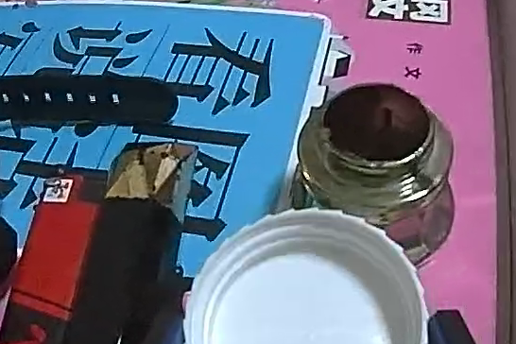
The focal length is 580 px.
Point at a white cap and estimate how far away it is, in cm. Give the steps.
Location: (307, 315)
Endpoints: (185, 328), (425, 328)
Size in pixels = 425 − 185 = 240 px
Actual size ≈ 4.9 cm
Depth = focal length × actual size / size in pixels = 580 × 4.9 / 240 = 11.8 cm
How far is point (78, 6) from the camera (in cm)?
21.7
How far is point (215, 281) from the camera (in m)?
0.12
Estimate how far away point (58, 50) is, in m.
0.20
